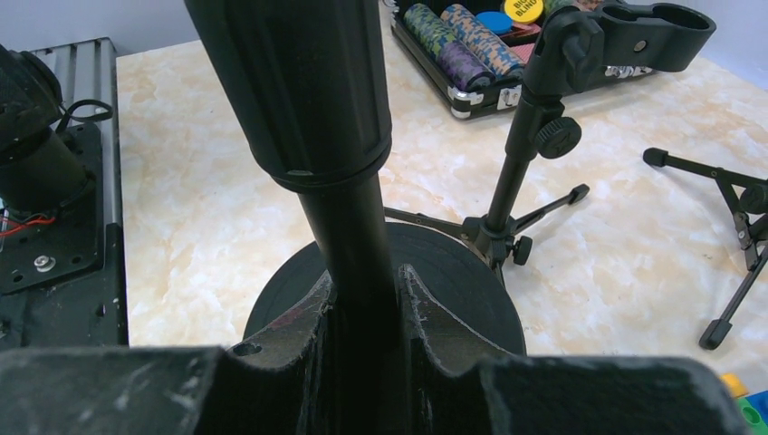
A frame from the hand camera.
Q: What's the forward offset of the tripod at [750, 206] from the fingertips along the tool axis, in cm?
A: 11.1 cm
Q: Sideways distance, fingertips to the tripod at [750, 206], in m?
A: Right: 0.274 m
